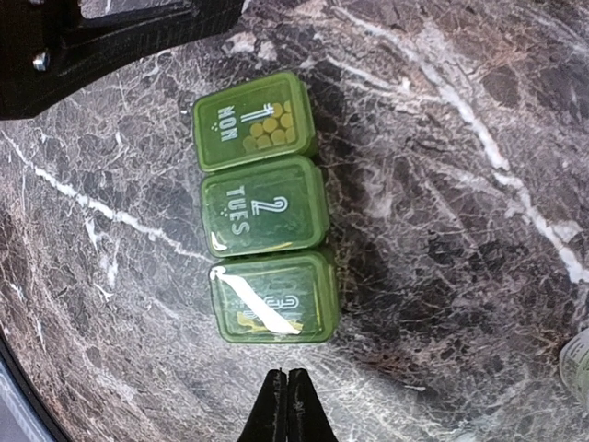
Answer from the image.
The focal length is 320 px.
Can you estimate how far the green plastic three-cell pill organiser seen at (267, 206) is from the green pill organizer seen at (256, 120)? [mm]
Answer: 28
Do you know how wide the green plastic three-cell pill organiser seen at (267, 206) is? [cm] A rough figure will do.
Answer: 3
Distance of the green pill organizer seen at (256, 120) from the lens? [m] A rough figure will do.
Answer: 0.10
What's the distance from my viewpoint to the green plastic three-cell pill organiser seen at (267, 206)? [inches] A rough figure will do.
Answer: 4
